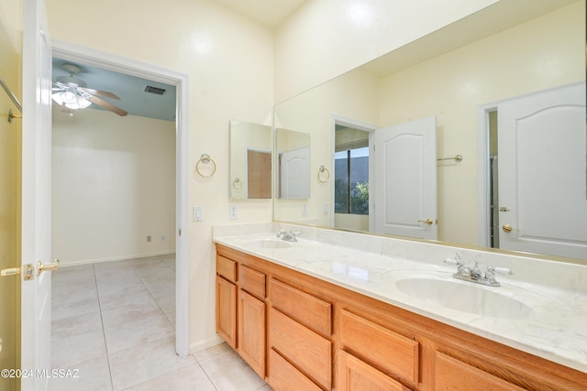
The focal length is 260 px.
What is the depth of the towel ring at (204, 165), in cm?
210.0
